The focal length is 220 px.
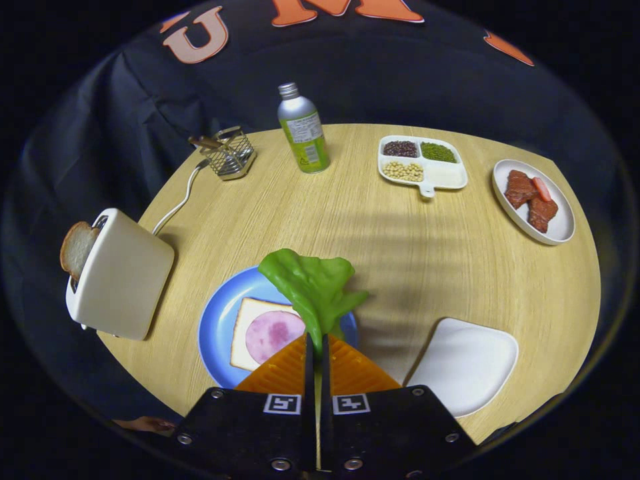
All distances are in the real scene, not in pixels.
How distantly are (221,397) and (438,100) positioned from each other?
0.669 meters

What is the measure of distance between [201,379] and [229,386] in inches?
3.21

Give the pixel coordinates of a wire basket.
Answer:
[229,153]

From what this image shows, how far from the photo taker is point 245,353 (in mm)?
220

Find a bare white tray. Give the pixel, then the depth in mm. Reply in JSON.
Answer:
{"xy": [467, 363], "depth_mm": 165}

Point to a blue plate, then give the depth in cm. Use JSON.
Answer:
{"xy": [215, 321], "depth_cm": 25.5}

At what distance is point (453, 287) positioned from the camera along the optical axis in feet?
0.757

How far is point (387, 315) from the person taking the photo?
0.769 feet

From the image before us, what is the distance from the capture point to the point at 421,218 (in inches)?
11.67

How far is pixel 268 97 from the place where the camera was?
0.556 meters

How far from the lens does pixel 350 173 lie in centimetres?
38.3

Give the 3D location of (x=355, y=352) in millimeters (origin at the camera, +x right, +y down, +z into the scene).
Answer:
(21, 76, 113)

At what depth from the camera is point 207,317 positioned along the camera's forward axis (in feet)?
0.826

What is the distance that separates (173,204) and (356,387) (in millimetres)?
594

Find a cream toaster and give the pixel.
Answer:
(120, 283)

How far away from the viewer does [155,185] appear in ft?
2.567

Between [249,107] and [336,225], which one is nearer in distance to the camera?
[336,225]

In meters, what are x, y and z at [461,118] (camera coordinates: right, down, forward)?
(0.373, -0.375, 0.396)

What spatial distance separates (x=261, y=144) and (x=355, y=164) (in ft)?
0.971

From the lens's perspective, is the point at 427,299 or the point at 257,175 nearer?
the point at 427,299

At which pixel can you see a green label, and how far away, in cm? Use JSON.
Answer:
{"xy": [303, 130], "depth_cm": 31.0}
